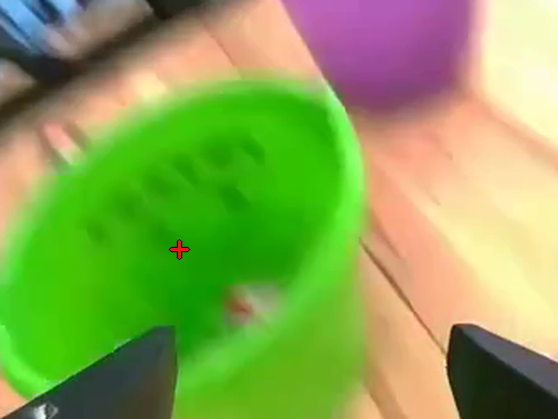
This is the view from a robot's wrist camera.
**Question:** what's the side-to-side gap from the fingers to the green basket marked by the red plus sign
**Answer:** left: 66 mm

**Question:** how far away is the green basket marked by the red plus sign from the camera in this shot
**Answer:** 317 mm

